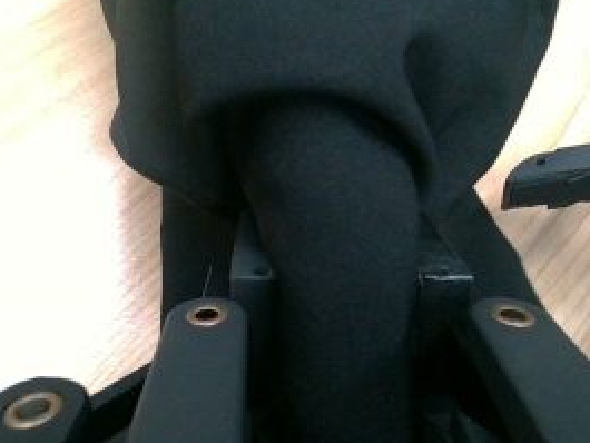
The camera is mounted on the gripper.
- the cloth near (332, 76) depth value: 81 mm.
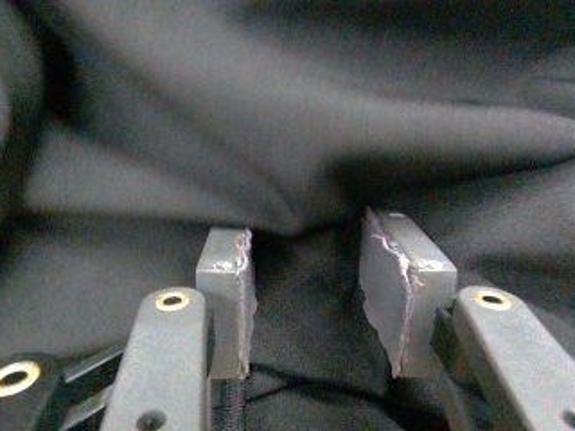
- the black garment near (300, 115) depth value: 88 mm.
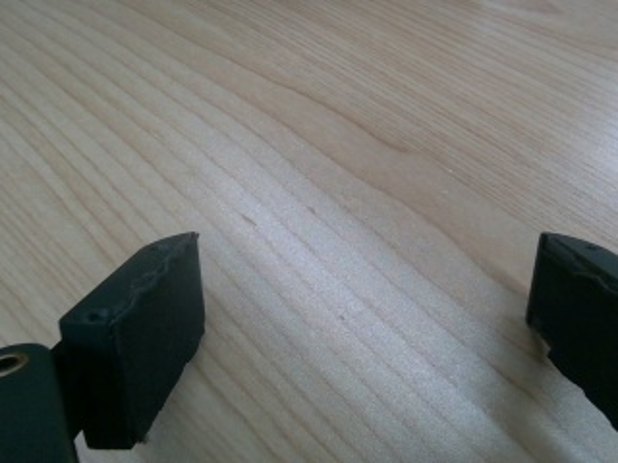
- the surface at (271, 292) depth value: 108 mm.
